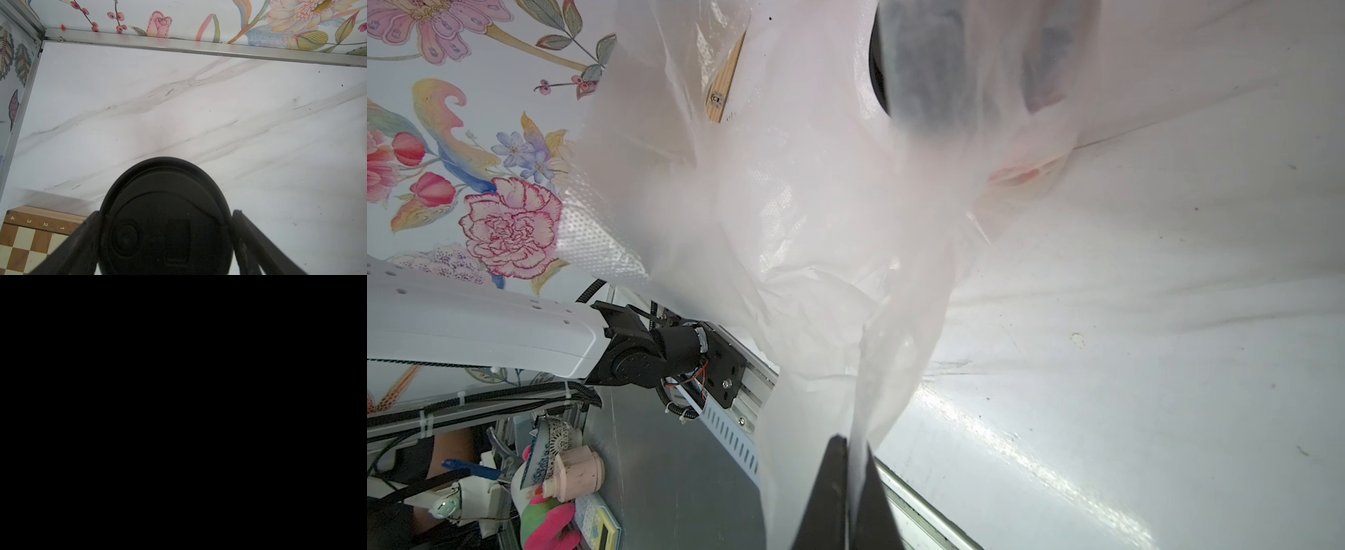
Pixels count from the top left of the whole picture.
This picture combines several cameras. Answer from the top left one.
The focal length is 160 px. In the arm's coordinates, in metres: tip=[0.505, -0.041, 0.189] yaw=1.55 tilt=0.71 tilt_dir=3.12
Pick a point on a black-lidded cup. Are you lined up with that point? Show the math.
Black-lidded cup: at (163, 225)
Spot straight below the gripper: (168, 219)
Offset right in the image ≈ -0.002 m
Offset up in the image ≈ -0.001 m
Image right, in the arm's axes = (cos(yaw), sin(yaw)) = (cos(1.55), sin(1.55)) = (0.021, 1.000)
Image up, in the arm's axes = (-sin(yaw), cos(yaw)) = (-1.000, 0.021)
Move = offset right × image right + offset up × image up = -0.002 × (0.021, 1.000) + (-0.001) × (-1.000, 0.021) = (0.001, -0.002) m
Target = tip + move = (0.505, -0.041) + (0.001, -0.002) = (0.506, -0.043) m
Length of the move = √(0.001² + (-0.002)²) = 0.002 m
Lined up (within 0.02 m)? 0.002 < 0.02, so yes
